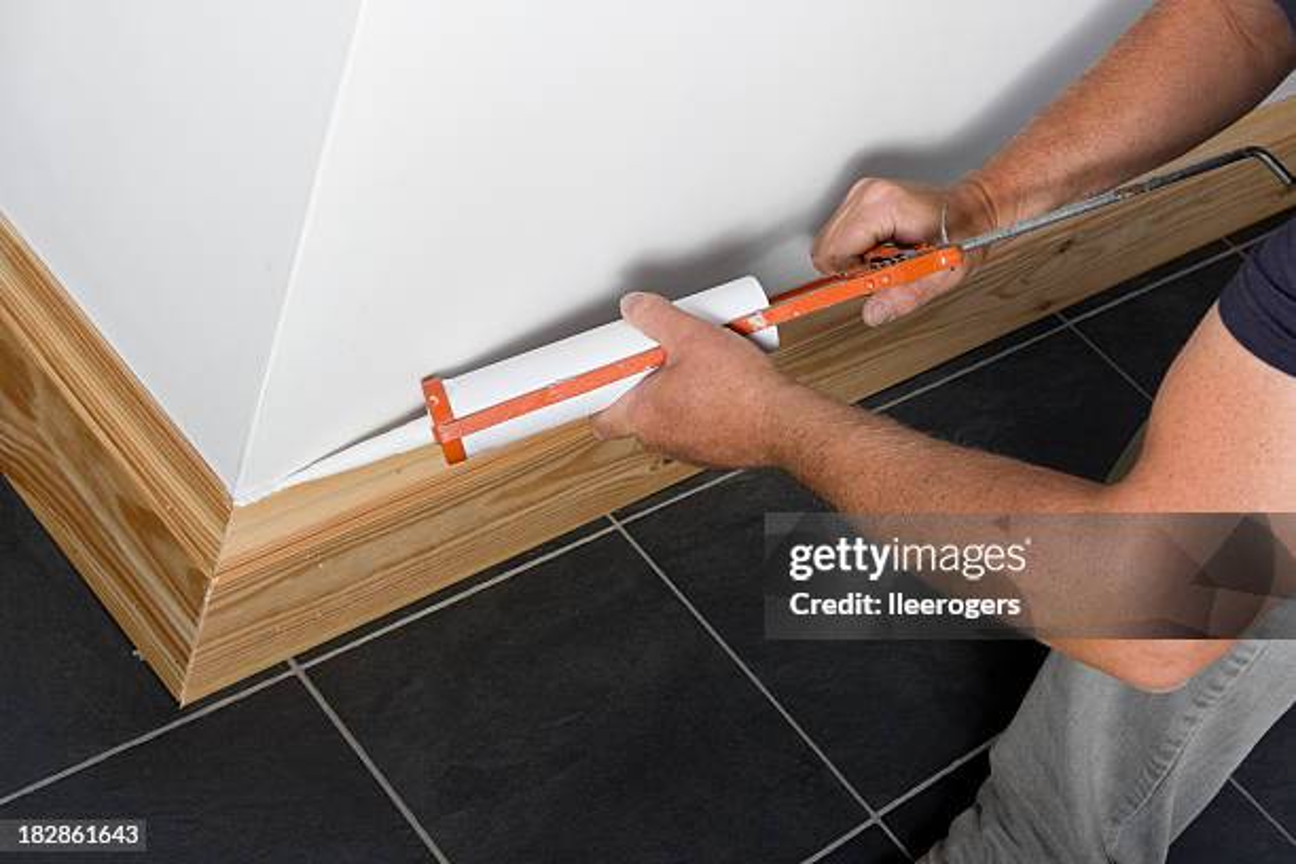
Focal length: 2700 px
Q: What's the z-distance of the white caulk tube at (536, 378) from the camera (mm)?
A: 1561 millimetres.
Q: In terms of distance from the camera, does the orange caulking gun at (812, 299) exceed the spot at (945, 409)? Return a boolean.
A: False
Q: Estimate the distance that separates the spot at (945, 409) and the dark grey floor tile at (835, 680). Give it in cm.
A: 28.3 centimetres.
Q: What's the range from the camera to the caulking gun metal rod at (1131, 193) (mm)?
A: 1625 millimetres.
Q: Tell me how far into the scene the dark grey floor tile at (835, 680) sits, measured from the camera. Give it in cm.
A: 180.8 centimetres.
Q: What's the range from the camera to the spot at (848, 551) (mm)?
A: 1885 millimetres.
